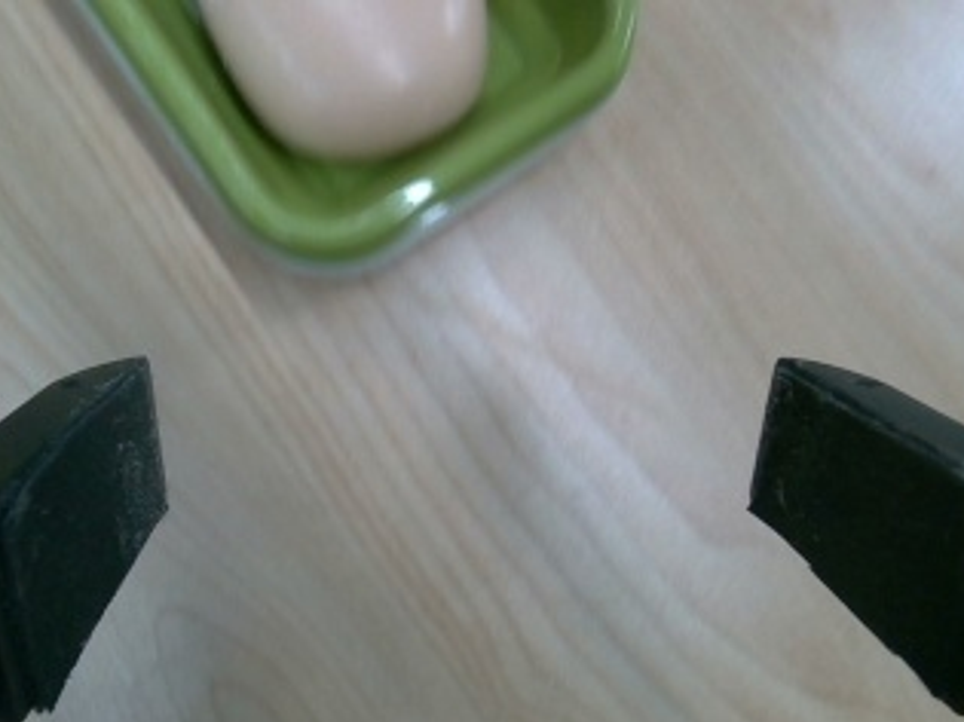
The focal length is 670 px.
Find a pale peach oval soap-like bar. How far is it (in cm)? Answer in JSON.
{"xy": [356, 71], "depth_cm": 12.7}
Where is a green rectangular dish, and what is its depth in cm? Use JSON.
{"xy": [335, 215], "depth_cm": 12.6}
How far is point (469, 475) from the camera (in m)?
0.162
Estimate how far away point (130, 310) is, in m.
0.155
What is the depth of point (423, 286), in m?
0.161
